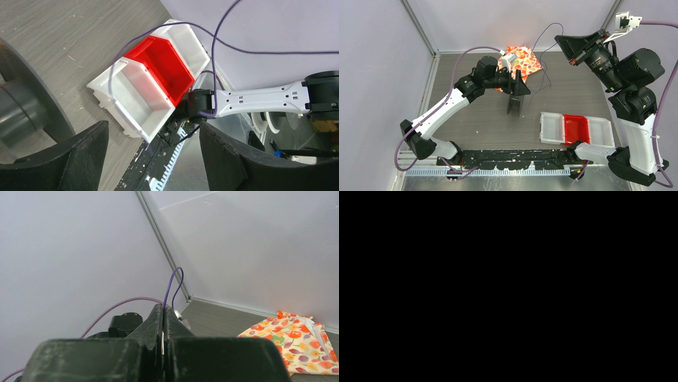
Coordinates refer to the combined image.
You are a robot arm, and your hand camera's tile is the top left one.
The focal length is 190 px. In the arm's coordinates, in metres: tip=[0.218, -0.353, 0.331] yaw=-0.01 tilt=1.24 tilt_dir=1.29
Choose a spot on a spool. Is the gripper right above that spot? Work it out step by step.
Spool: pixel (7, 107)
Spot straight below the gripper: (58, 141)
Error right in the image: about -0.092 m
Error up in the image: about 0.031 m
Image right, in the arm's axes = (cos(yaw), sin(yaw)) = (cos(-0.01), sin(-0.01)) = (1.000, -0.010)
Image up, in the arm's axes = (-sin(yaw), cos(yaw)) = (0.010, 1.000)
Move = error right * image right + error up * image up = -0.092 * (1.000, -0.010) + 0.031 * (0.010, 1.000) = (-0.092, 0.032) m
Goal = tip + move = (0.218, -0.353) + (-0.092, 0.032) = (0.126, -0.321) m
Length of the move = sqrt((-0.092)^2 + 0.032^2) = 0.097 m
Lined up (within 0.02 m)? 0.097 >= 0.02, so no
